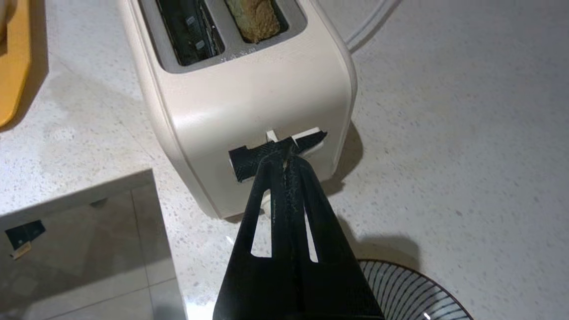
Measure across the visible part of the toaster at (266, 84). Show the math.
Actual size ≈ 12.4 cm
Edge pixels: (147, 115), (352, 62)
Size in the image = √((352 − 147)² + (115 − 62)²) = 212 px
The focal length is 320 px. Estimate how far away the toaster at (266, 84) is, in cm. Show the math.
Depth = focal length × actual size / size in the image = 320 × 12.4 / 212 = 18.7 cm
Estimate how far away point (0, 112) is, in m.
0.378
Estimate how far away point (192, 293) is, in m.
0.275
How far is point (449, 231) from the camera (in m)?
0.310
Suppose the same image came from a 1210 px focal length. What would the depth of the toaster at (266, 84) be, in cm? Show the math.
Depth = focal length × actual size / size in the image = 1210 × 12.4 / 212 = 70.8 cm
